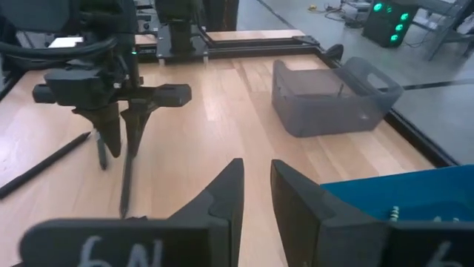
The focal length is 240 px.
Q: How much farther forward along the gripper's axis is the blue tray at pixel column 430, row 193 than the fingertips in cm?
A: 16.4
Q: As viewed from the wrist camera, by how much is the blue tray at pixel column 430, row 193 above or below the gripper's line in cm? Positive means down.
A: 12.5
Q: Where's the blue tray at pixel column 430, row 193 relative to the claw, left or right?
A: right
